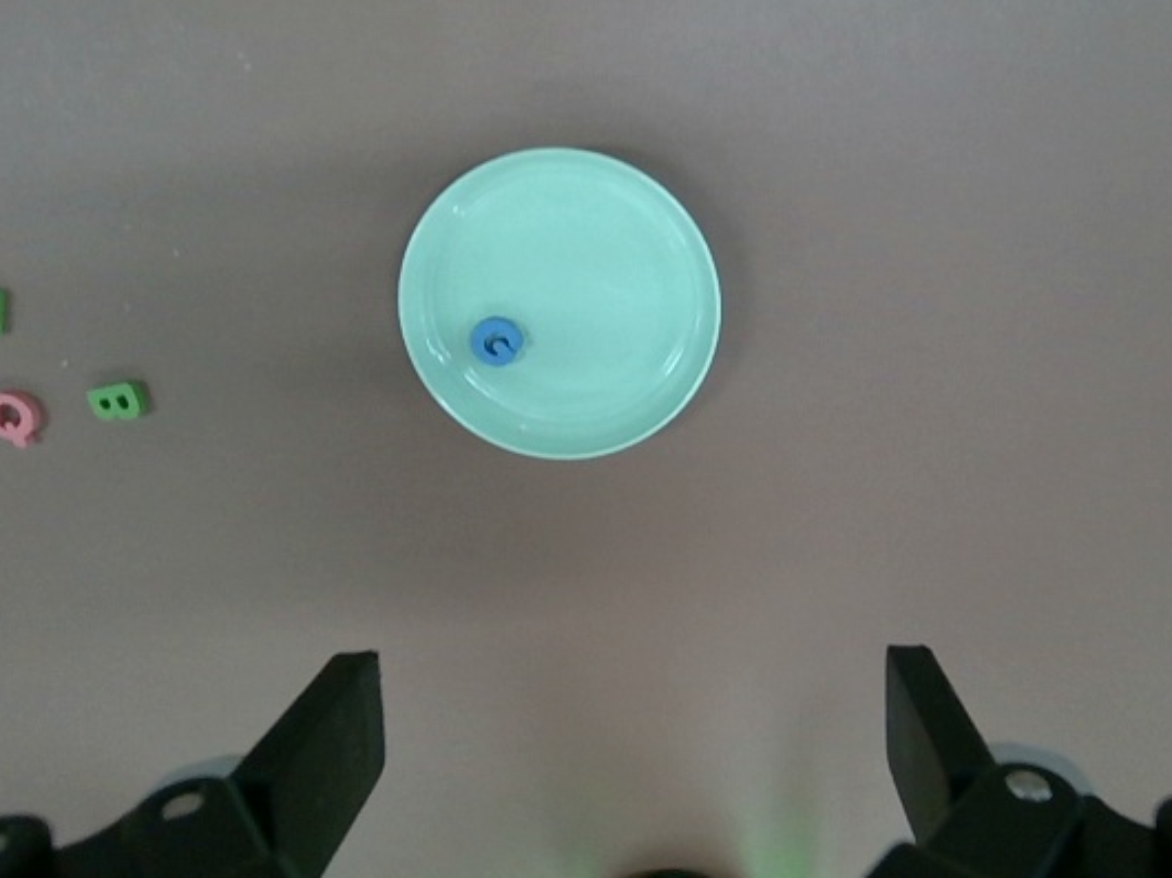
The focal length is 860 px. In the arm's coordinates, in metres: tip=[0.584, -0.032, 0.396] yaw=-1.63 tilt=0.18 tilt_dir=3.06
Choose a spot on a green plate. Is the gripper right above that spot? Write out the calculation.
Green plate: pixel (600, 259)
Going straight down, the gripper lands at: (668, 261)
Error right in the picture ≈ -0.043 m
Error up in the picture ≈ 0.000 m
Picture right, in the arm's axes = (cos(yaw), sin(yaw)) = (cos(-1.63), sin(-1.63)) = (-0.059, -0.998)
Picture up, in the arm's axes = (-sin(yaw), cos(yaw)) = (0.998, -0.059)
Move = error right × picture right + error up × picture up = -0.043 × (-0.059, -0.998) + 0.000 × (0.998, -0.059) = (0.003, 0.043) m
Target = tip + move = (0.584, -0.032) + (0.003, 0.043) = (0.587, 0.011) m
Length of the move = √(0.003² + 0.043²) = 0.043 m
Lined up (within 0.02 m)? 0.043 ≥ 0.02, so no
